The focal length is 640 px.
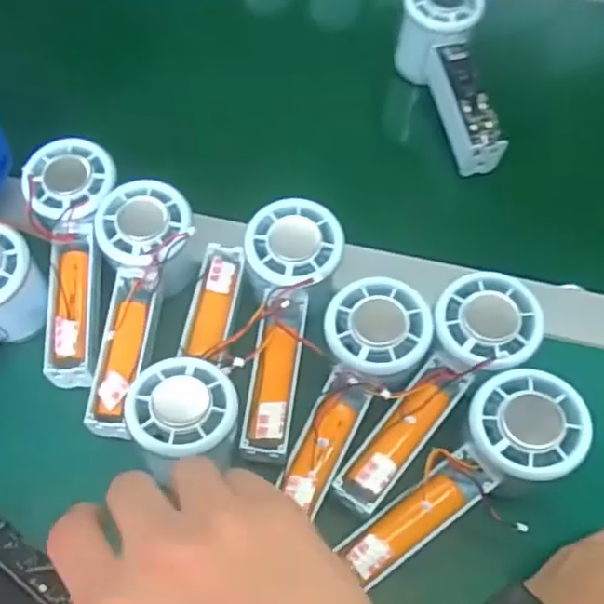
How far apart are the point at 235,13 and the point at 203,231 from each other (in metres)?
0.370

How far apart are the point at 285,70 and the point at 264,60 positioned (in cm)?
2.4

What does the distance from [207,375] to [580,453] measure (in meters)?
0.190

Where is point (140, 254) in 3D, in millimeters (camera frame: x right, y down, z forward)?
(-95, -27, 374)

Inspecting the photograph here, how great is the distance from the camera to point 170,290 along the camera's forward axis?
0.412m

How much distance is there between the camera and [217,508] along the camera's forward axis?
21.3 centimetres

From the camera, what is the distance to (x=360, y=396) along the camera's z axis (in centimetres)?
35.8

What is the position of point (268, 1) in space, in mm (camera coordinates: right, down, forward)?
(-37, -301, 690)

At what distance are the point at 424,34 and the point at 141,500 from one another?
0.419 m

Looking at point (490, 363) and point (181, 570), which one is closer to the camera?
point (181, 570)

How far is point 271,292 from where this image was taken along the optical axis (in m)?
0.377

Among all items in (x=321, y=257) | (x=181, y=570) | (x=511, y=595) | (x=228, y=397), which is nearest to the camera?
(x=181, y=570)

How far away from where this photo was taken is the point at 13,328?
38.9 centimetres

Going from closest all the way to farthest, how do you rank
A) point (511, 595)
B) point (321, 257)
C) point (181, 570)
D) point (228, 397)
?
point (181, 570)
point (511, 595)
point (228, 397)
point (321, 257)

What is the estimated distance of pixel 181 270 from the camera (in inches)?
16.40

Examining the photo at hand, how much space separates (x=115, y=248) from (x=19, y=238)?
0.190 ft

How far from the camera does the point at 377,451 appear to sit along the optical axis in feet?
1.127

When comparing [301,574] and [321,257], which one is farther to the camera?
[321,257]

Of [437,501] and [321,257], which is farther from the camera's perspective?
[321,257]

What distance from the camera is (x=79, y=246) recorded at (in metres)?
0.399

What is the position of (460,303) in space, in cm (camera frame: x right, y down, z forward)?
(8.6, 0.3, 36.6)

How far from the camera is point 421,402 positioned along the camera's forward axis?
0.359 meters

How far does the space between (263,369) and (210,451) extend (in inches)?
2.75
